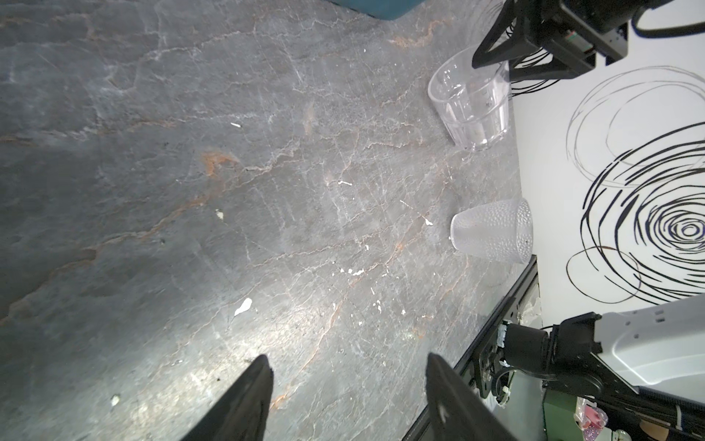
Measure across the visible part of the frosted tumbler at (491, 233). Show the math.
Physical size ≈ 6.4 cm
Opposite edges: (491, 203), (491, 259)
Size in the image = 259 - 203 = 56 px
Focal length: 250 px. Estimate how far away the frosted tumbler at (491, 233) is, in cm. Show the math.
Depth = focal length * physical size / size in the image = 250 * 6.4 / 56 = 28.6 cm
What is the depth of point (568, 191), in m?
0.550
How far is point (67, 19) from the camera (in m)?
0.107
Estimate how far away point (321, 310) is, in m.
0.190
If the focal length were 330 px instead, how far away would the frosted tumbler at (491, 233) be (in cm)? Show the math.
Depth = focal length * physical size / size in the image = 330 * 6.4 / 56 = 37.7 cm
